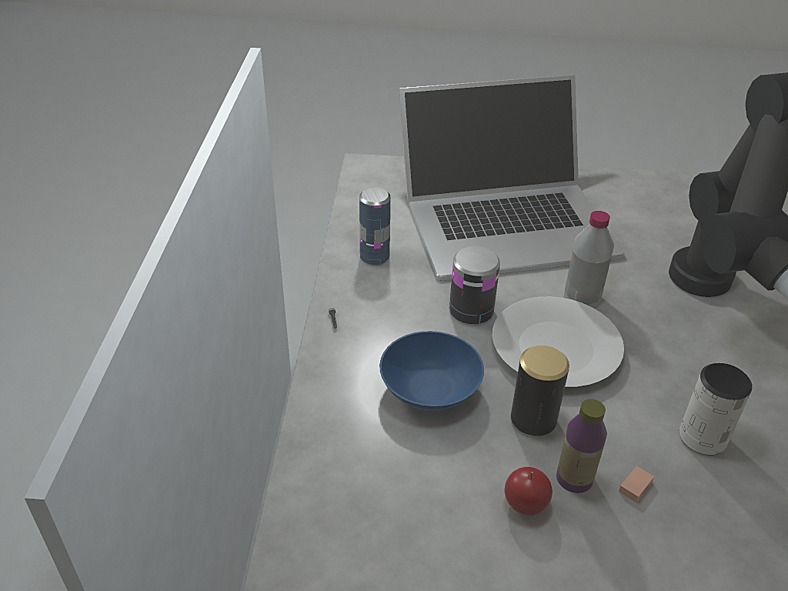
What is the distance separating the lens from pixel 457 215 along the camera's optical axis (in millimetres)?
1532

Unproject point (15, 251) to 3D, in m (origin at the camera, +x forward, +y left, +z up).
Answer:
(2.592, 1.215, 0.142)

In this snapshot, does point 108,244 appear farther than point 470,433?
Yes

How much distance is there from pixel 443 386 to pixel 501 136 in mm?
591

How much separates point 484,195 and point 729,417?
2.240ft

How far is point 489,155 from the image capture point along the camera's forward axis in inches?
62.00

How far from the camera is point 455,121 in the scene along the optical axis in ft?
5.083

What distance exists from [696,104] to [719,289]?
235.0cm

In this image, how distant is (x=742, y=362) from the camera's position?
126.4cm

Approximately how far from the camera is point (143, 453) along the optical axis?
106.4 cm

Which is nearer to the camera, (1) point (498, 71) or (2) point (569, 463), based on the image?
(2) point (569, 463)

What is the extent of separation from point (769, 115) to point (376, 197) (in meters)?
0.603

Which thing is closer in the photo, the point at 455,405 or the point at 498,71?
the point at 455,405

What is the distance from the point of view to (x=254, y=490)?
5.903 ft

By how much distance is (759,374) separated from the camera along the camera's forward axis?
1244 millimetres

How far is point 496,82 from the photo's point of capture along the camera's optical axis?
5.084ft

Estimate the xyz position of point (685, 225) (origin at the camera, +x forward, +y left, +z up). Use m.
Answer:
(1.541, -0.555, 0.133)
